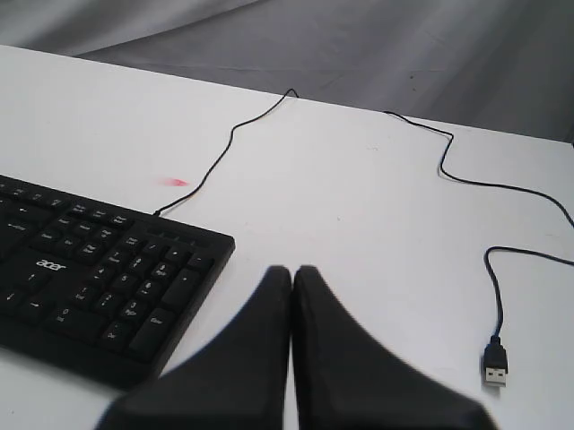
(1) Please say if the loose USB plug at pixel column 494, row 365 is on the left or right of the tool.
Solution: right
(2) How far ahead of the fingertips, along the approach axis, is the loose USB plug at pixel column 494, row 365?
Solution: 5.8 inches
(3) in gripper-cam coordinates, is the loose USB plug at pixel column 494, row 365 an up move or a down move?
Solution: down
